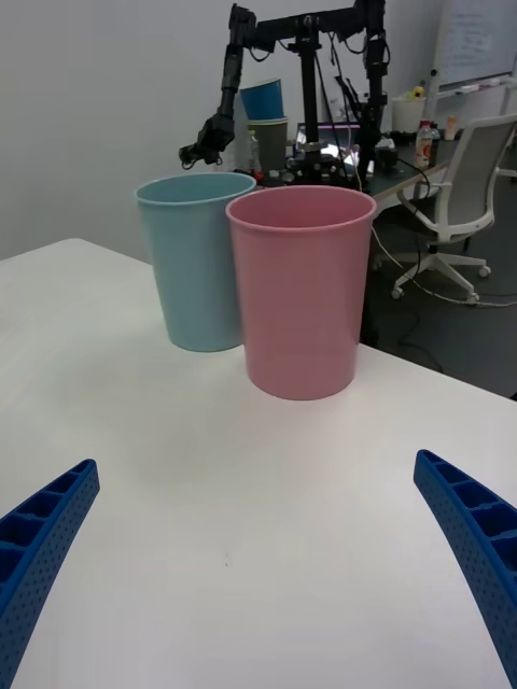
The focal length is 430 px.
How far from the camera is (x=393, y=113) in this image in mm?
2650

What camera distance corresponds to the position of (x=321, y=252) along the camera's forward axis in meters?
0.413

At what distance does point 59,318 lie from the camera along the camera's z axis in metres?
0.743

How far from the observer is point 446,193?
2083 mm

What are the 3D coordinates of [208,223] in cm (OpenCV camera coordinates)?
(-5.6, -15.3, 51.8)

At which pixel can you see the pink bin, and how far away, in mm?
[301, 292], 439 mm

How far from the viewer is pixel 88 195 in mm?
1607

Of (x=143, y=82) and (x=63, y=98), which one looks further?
(x=143, y=82)

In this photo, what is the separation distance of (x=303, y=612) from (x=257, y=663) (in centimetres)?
4.9

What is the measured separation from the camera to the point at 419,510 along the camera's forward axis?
391 mm

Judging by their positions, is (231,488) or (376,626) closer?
(376,626)

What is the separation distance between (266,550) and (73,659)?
16.5cm

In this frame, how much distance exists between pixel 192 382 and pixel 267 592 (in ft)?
0.964

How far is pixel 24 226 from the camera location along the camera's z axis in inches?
57.88

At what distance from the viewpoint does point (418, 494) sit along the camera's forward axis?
406mm

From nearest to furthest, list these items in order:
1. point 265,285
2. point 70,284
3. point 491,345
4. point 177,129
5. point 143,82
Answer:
point 265,285 < point 70,284 < point 143,82 < point 177,129 < point 491,345

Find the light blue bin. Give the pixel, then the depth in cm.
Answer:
[200, 263], 54.7 cm

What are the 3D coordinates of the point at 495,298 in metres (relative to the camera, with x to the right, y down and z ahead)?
(1.399, -0.284, 2.425)

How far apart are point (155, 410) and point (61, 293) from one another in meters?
0.434
